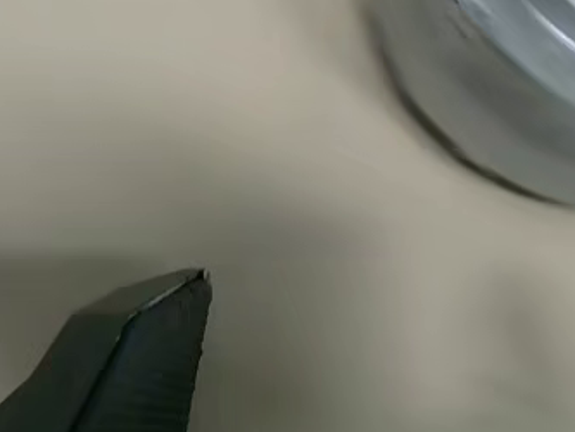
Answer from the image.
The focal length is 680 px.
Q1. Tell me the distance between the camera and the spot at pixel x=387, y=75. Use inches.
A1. It's 6.2 inches away.

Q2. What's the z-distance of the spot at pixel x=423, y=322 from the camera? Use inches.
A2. 4.7 inches, roughly.

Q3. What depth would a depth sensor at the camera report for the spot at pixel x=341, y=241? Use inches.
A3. Close to 5.0 inches.

